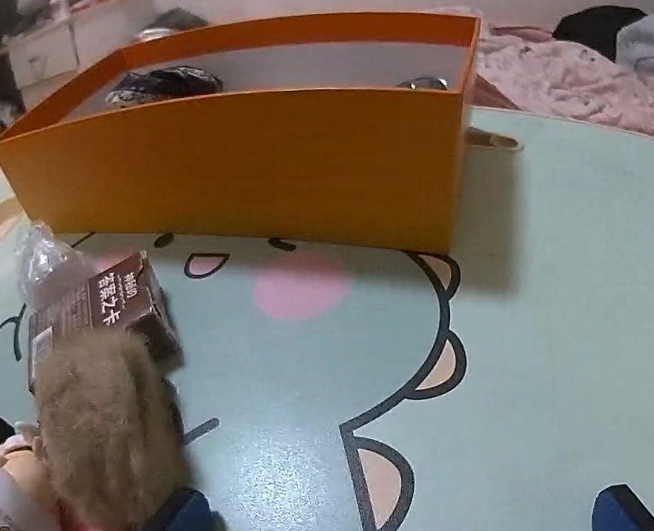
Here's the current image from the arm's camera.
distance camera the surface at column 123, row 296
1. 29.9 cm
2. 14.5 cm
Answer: 2.
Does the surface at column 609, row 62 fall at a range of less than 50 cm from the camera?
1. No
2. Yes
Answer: 1.
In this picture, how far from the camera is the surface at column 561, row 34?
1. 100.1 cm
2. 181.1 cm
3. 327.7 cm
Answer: 1.
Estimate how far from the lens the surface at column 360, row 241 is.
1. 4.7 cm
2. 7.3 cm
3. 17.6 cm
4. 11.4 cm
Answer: 3.
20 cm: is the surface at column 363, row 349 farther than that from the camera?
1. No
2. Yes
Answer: 1.
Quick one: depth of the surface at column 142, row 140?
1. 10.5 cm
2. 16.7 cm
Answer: 2.
